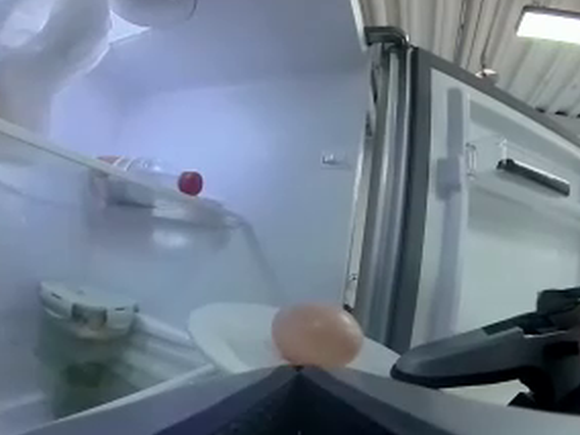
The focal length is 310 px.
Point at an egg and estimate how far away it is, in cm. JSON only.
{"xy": [311, 333], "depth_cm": 17.2}
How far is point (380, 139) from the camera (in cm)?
37.2
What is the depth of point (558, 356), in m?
0.134
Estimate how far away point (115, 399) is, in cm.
33.7
